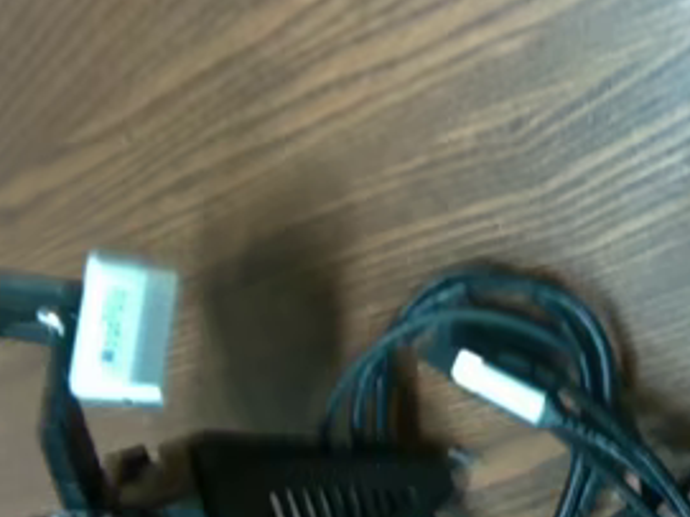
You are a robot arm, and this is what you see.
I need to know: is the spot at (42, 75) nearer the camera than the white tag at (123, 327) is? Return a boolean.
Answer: false
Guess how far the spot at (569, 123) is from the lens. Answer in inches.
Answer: 8.7 in
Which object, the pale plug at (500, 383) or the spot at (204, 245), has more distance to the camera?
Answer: the spot at (204, 245)
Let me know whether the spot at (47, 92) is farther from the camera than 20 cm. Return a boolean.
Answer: true
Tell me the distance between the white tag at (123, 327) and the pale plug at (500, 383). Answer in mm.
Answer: 105 mm
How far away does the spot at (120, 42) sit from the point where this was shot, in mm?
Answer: 320 mm
